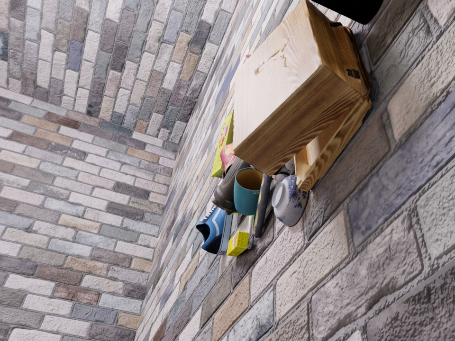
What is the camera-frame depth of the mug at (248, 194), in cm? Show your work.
Edges: (250, 167), (241, 214)
Real size across the view ≈ 12.1 cm
Apparent size = √((250 − 241)² + (214 − 167)²) = 48 px
Focal length ≈ 430 px
Distance = focal length × real size / apparent size = 430 × 12.1 / 48 = 108.4 cm
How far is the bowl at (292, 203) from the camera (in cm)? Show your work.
Edges: (291, 174), (290, 226)
Real size across the view ≈ 10.7 cm
Apparent size = √((291 − 290)² + (226 − 174)²) = 52 px
Distance = focal length × real size / apparent size = 430 × 10.7 / 52 = 88.5 cm
